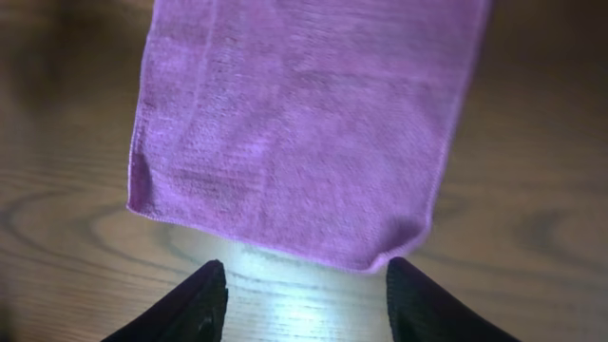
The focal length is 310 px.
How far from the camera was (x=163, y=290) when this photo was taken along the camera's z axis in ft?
1.025

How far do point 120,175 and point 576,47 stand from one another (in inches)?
16.32

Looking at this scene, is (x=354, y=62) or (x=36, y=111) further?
(x=36, y=111)

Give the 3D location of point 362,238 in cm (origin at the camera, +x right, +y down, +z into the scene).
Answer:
(5.3, 6.0, 26.7)

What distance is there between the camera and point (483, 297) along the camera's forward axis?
0.816 ft

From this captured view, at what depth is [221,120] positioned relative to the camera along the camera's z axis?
0.291 meters

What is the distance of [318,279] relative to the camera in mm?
277

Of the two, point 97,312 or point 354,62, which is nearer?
point 354,62

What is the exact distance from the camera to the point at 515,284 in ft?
0.798

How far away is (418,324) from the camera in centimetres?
6.1

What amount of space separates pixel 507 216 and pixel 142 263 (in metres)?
0.341

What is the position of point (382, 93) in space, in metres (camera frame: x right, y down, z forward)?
(0.068, -0.064, 0.259)

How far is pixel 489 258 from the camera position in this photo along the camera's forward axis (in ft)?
0.809

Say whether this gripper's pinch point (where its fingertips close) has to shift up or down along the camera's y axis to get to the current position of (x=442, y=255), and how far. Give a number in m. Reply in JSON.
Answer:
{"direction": "down", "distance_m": 0.036}

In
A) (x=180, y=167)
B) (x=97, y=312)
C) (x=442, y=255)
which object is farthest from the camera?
(x=97, y=312)

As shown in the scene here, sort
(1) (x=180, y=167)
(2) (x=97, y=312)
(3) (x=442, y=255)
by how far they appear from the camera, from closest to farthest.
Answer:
(3) (x=442, y=255), (1) (x=180, y=167), (2) (x=97, y=312)

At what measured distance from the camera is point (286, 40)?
0.274 meters

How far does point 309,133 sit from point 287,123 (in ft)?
0.072

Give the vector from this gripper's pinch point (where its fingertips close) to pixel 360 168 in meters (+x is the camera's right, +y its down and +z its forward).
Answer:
(0.051, -0.036, 0.170)

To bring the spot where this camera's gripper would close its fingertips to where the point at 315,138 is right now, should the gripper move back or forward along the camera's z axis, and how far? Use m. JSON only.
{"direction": "forward", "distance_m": 0.178}

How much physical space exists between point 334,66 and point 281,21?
0.065 metres

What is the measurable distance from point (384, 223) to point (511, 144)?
117mm

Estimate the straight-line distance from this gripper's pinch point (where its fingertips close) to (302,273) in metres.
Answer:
0.195

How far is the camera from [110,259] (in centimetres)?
32.5

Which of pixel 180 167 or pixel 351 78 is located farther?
pixel 180 167

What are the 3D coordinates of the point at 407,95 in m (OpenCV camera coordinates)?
(0.088, -0.061, 0.254)

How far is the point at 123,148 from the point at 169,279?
14.3 centimetres
